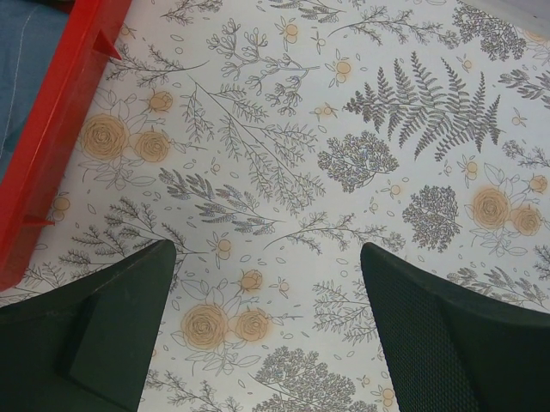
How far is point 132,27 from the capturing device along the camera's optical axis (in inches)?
11.24

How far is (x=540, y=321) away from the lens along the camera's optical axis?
6.6 centimetres

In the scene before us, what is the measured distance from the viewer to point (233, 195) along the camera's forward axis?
292 mm

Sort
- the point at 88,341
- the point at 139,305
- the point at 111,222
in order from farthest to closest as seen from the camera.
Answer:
the point at 111,222
the point at 139,305
the point at 88,341

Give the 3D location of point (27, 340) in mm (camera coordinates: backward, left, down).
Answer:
(-61, 44, 24)

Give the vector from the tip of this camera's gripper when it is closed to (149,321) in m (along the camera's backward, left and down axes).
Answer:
(0.028, 0.042, 0.023)

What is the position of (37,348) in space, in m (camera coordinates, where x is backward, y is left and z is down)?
(-0.063, 0.044, 0.026)

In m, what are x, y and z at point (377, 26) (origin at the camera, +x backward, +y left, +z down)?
(-0.311, -0.102, -0.170)

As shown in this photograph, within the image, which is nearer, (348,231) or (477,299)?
(477,299)

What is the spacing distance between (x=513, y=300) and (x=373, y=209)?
0.546 feet

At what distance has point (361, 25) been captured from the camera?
30.9 cm

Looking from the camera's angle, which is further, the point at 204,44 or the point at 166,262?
the point at 204,44

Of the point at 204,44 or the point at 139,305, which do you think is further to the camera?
the point at 204,44

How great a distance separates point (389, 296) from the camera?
113mm

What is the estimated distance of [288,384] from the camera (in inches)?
11.59

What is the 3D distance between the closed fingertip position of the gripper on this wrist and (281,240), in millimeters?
148

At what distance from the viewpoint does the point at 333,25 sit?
30.6cm

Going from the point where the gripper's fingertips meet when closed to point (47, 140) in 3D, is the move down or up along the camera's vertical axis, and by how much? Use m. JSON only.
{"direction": "up", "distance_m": 0.061}

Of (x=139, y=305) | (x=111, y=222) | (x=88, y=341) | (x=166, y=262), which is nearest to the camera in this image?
(x=88, y=341)

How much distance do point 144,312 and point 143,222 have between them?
0.18 metres

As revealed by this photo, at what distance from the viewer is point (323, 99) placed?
0.30 meters

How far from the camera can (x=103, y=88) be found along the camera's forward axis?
28.2 centimetres

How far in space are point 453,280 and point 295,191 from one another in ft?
0.56

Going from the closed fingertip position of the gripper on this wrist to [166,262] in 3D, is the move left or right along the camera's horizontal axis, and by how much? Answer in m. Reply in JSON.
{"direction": "left", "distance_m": 0.041}

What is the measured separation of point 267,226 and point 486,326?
0.24m

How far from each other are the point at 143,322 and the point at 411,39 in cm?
33.3

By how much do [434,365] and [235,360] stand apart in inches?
9.34
